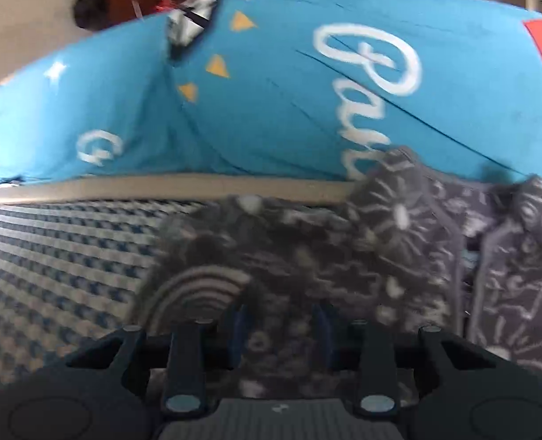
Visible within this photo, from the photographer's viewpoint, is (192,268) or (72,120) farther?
(72,120)

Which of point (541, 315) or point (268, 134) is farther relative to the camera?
point (268, 134)

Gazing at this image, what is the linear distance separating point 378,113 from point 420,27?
0.081m

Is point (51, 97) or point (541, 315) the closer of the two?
point (541, 315)

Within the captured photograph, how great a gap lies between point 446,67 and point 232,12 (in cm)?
18.5

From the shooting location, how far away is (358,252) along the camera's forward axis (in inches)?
7.28

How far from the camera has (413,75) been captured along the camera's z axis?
22.1cm

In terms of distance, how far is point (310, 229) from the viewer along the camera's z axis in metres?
0.197

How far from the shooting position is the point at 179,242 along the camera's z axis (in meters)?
0.166

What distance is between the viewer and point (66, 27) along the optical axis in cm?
117.9

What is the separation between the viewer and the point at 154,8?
4.167 ft

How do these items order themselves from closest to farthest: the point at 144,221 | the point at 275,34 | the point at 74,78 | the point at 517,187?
the point at 517,187 < the point at 275,34 < the point at 144,221 < the point at 74,78

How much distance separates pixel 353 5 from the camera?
0.218m

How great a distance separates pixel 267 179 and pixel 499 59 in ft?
0.735

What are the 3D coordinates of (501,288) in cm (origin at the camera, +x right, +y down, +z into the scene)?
(13.1, 3.8, 15.1)

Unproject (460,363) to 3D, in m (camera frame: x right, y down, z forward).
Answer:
(0.048, 0.036, 0.068)

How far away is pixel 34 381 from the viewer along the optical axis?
0.171ft

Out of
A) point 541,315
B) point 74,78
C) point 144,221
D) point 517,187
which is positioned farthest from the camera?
point 74,78

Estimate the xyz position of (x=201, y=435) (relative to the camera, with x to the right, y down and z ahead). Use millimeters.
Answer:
(-12, 37, 47)

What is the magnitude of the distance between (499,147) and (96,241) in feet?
1.153

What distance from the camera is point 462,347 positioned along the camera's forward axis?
0.071 metres

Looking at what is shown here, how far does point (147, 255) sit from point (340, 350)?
191 millimetres

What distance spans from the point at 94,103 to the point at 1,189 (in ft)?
0.841
